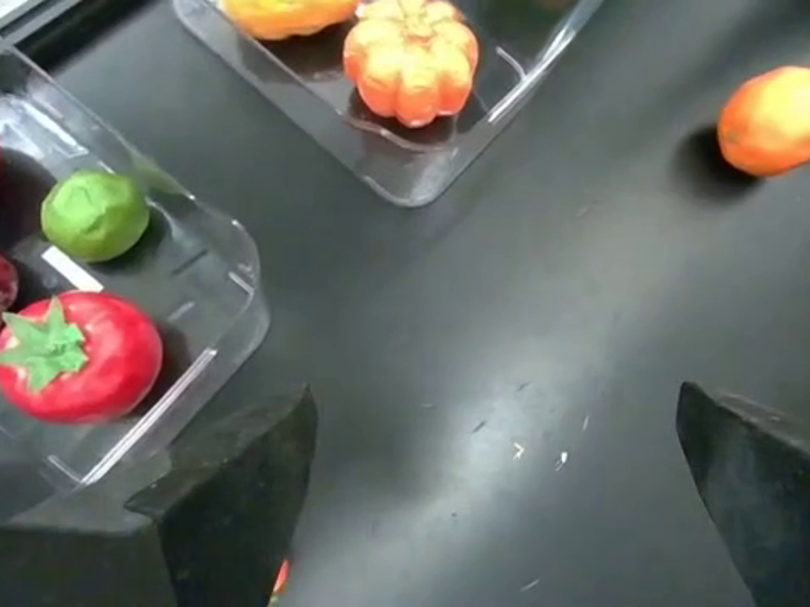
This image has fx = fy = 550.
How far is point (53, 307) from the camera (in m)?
0.259
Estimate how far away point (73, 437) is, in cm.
30.8
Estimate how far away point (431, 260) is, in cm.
36.0
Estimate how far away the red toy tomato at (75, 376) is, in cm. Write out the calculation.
Actual size ~ 6.4 cm
Edges: (75, 292), (75, 422)
Size in the image = 422 - 292 = 130 px
Depth = focal length * actual size / size in the image = 550 * 6.4 / 130 = 27.1 cm
